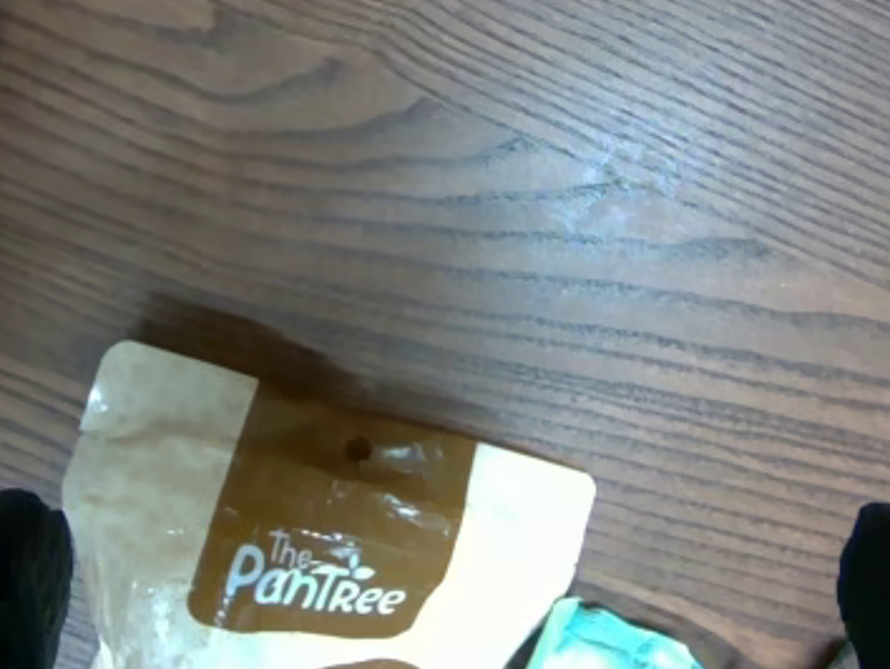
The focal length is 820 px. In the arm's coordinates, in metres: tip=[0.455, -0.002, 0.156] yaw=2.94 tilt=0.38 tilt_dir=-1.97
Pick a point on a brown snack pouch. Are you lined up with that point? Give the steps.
Brown snack pouch: pixel (328, 549)
Where the gripper would land: (401, 317)
Error right in the image ≈ -0.020 m
Error up in the image ≈ -0.060 m
Image right, in the arm's axes = (cos(yaw), sin(yaw)) = (cos(2.94), sin(2.94)) = (-0.980, 0.200)
Image up, in the arm's axes = (-sin(yaw), cos(yaw)) = (-0.200, -0.980)
Move = error right * image right + error up * image up = -0.020 * (-0.980, 0.200) + (-0.060) * (-0.200, -0.980) = (0.032, 0.055) m
Target = tip + move = (0.455, -0.002) + (0.032, 0.055) = (0.487, 0.053) m
Distance to move = sqrt(0.032^2 + 0.055^2) = 0.064 m
Lined up (within 0.02 m)? 0.064 >= 0.02, so no
